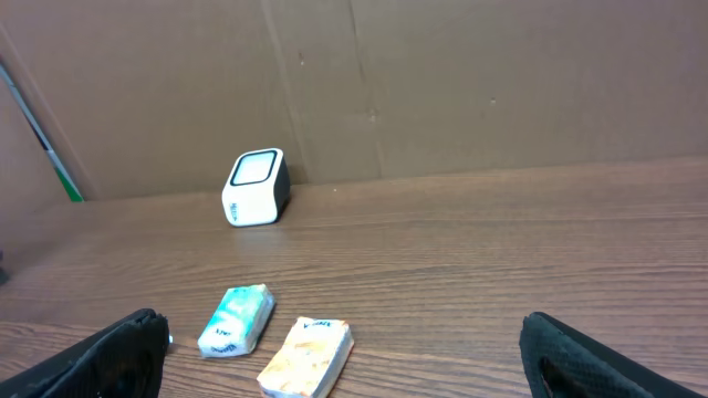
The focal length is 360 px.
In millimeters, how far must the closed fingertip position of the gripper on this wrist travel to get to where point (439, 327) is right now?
255

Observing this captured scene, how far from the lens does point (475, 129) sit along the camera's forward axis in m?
0.57

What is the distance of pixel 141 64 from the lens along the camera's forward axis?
0.70 m

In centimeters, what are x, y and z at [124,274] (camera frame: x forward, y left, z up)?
(52.3, 33.3, -11.3)

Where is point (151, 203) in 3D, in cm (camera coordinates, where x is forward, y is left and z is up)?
(78.7, 44.1, -1.4)

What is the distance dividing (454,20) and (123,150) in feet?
2.51

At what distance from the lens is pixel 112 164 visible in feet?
2.83

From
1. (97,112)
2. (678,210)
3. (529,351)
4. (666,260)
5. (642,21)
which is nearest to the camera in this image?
(529,351)

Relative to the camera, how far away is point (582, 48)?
1.571 feet

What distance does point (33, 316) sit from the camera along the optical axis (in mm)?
470

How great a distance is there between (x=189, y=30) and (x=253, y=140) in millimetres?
221

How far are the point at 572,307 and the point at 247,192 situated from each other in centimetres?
44.8

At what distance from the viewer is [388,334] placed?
1.074 ft

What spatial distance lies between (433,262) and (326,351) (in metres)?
0.17

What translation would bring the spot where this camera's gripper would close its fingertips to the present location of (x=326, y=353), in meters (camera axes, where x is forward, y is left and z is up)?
(0.195, 0.019, -0.091)

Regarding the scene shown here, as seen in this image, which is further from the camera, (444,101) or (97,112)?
(97,112)

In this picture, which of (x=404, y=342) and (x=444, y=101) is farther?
(x=444, y=101)

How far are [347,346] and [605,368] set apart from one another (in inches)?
10.58

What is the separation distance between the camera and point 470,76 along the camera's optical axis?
1.759ft

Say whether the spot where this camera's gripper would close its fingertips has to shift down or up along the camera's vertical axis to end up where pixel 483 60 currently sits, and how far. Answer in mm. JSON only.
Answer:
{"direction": "up", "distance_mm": 235}

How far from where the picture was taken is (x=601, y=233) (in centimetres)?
39.3

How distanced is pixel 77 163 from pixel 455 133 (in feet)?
3.02

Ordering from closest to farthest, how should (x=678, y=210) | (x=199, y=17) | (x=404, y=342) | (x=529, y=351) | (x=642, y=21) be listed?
(x=529, y=351), (x=404, y=342), (x=678, y=210), (x=642, y=21), (x=199, y=17)

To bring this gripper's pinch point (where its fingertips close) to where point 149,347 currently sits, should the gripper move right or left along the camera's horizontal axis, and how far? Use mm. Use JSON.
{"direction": "left", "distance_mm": 49}

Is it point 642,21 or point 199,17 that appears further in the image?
point 199,17

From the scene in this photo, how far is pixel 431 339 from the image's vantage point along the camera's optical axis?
0.31 metres

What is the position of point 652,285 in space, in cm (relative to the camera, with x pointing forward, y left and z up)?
(31.6, -26.8, -7.9)
